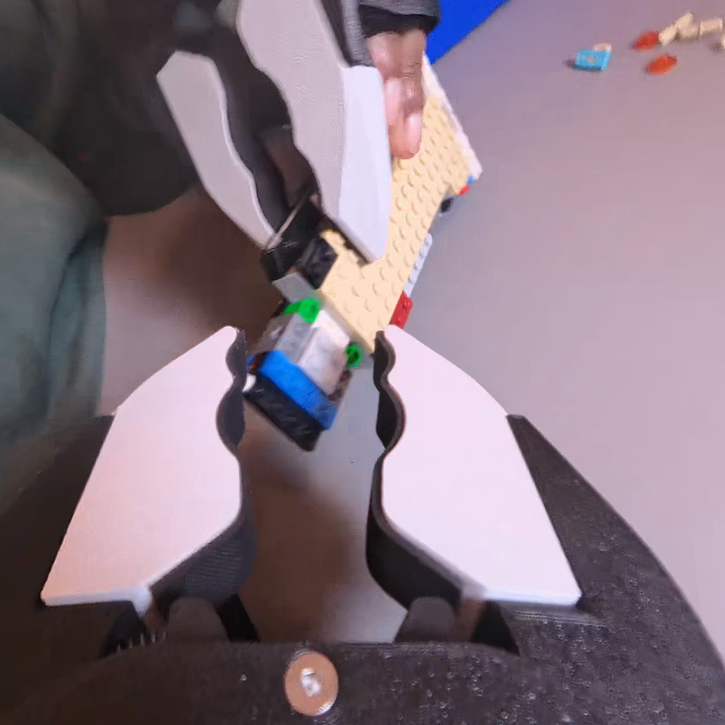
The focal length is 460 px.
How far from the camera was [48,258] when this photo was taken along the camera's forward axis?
26.5 cm

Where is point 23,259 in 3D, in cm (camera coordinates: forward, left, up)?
(24.9, 20.2, 6.1)

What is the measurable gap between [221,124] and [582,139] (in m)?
0.18

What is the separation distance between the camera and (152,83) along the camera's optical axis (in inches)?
6.29

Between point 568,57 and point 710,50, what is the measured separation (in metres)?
0.06

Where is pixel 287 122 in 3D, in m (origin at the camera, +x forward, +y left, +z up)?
(0.183, 0.032, 0.097)

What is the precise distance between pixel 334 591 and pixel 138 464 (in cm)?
11.8

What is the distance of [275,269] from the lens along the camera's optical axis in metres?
0.15

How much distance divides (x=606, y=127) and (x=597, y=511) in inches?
8.91

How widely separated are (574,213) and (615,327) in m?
0.06

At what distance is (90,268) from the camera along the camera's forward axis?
12.93 inches

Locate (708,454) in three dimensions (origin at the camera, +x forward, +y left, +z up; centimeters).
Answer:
(15.9, -10.8, -2.9)

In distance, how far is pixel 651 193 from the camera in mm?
212

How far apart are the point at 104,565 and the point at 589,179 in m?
0.24

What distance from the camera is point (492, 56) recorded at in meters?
0.30

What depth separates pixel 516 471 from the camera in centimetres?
8.5

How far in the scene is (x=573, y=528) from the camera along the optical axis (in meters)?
0.07

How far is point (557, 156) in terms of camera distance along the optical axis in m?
0.24
